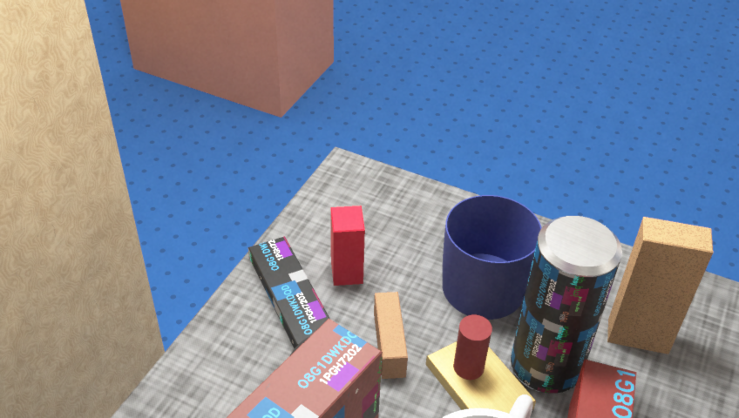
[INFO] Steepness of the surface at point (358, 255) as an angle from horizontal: 90 deg
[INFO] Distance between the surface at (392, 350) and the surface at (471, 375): 6 centimeters
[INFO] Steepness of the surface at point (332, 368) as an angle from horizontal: 0 deg
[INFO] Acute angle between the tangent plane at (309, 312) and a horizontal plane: 0 deg
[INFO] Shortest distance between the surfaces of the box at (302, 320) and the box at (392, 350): 3 centimeters
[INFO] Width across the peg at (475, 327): 2 centimeters
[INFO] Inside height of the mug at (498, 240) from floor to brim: 6 centimeters
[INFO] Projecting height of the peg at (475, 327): 5 centimeters
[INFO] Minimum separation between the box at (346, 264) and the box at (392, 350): 3 centimeters
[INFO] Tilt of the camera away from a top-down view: 46 deg
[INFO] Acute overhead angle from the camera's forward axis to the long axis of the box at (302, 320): 26 deg
